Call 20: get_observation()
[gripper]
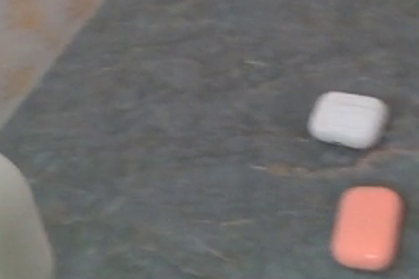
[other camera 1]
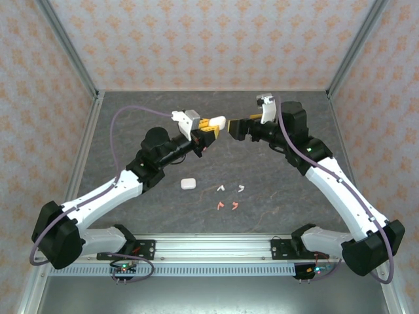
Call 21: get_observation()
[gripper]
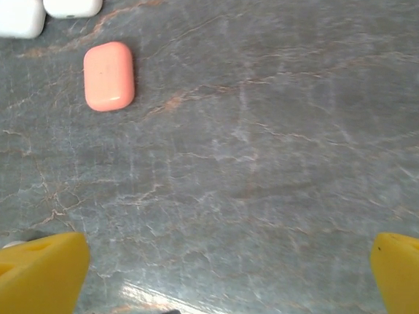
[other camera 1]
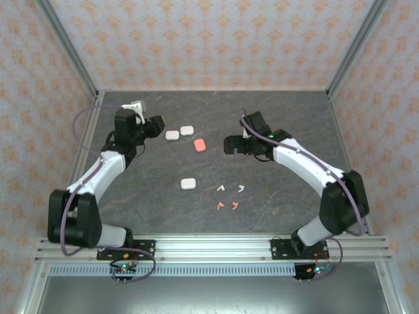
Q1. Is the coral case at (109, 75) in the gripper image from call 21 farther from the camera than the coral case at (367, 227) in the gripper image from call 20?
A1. No.

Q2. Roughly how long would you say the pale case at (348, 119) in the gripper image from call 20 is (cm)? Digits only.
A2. 6.3

